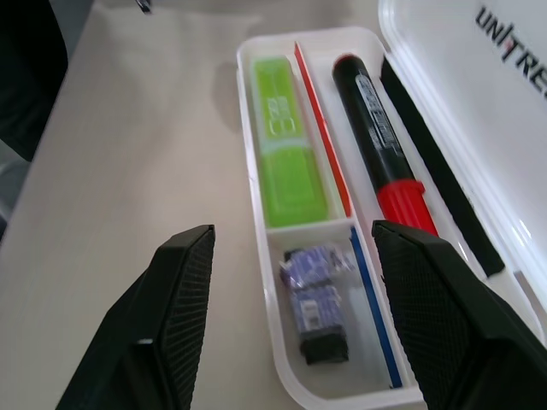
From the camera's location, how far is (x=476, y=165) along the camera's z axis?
13.9 centimetres

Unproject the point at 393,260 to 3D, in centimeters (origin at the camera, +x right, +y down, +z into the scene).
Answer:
(3.5, 1.6, 9.4)

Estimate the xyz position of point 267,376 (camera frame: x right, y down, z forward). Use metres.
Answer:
(-0.001, 0.064, 0.124)

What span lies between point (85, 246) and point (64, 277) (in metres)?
0.02

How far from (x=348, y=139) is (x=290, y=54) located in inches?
2.89

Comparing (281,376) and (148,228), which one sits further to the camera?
(148,228)

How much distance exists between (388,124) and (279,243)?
0.08 m

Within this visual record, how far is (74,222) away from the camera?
6.52 inches

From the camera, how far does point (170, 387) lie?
6.3 centimetres

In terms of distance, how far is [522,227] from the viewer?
0.393 feet

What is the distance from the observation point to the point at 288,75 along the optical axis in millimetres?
191

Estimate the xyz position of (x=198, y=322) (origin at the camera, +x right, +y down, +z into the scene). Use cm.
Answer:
(-1.7, 2.9, 8.1)

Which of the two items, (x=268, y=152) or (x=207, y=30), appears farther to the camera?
(x=207, y=30)

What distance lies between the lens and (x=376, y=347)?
0.413 ft

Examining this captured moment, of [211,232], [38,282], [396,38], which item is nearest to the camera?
[211,232]

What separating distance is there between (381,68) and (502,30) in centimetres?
8.1

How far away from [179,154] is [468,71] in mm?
142

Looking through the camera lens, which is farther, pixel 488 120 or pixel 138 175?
pixel 138 175

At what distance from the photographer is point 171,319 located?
0.206 feet

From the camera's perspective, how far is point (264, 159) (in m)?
0.16

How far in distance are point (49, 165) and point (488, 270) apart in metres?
0.22

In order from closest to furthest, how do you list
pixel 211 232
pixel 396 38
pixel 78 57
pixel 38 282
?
1. pixel 211 232
2. pixel 38 282
3. pixel 396 38
4. pixel 78 57

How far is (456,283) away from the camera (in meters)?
0.07
